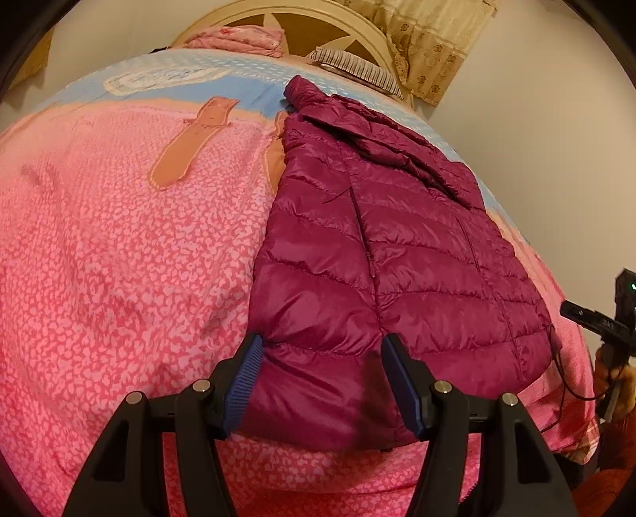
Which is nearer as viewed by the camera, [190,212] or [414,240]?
[190,212]

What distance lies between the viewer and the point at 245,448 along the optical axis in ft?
0.37

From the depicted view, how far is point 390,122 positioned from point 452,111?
1904mm

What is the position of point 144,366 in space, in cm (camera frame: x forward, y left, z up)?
(9.4, 8.8, -4.6)

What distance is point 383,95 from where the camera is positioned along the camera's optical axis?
1.17 meters

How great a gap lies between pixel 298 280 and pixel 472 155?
91.94 inches

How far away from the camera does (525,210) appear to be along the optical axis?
48.98 inches

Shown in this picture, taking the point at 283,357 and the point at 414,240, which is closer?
the point at 283,357

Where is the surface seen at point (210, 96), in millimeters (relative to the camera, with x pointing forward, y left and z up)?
(312, 187, 305)

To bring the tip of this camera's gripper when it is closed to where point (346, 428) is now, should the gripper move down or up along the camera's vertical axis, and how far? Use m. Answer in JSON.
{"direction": "down", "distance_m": 0.050}

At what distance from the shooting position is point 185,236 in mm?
158

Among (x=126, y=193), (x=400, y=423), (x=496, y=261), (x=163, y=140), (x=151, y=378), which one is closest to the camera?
(x=151, y=378)

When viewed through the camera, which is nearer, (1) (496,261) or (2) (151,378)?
(2) (151,378)

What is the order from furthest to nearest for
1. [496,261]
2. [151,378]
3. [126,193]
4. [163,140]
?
[496,261], [163,140], [126,193], [151,378]

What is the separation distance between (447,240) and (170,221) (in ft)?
0.86

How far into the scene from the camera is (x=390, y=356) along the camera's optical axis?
10.2 centimetres

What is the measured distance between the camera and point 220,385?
0.07 metres

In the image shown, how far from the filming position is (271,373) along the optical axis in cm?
11.9

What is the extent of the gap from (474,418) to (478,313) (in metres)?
0.16

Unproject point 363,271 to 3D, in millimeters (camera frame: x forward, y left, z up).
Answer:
(177, -32, 1)

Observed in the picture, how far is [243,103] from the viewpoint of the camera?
0.33 m

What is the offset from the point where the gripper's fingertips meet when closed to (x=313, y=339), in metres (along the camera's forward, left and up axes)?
(0.001, 0.003, -0.001)

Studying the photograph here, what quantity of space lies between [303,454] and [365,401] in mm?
53

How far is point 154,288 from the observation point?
0.12 metres

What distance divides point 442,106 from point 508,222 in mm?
1749

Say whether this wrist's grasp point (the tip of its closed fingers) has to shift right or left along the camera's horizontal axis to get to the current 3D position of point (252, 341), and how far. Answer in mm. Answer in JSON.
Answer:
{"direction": "left", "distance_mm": 30}

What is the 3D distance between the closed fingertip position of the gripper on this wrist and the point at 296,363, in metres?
0.02
